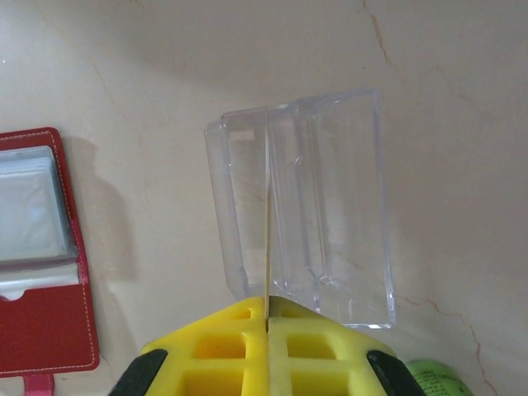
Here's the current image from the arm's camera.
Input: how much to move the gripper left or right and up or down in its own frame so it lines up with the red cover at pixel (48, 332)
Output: 14.2 cm to the left / 10.0 cm down.
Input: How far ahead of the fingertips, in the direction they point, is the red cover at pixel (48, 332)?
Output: About 7.8 cm.
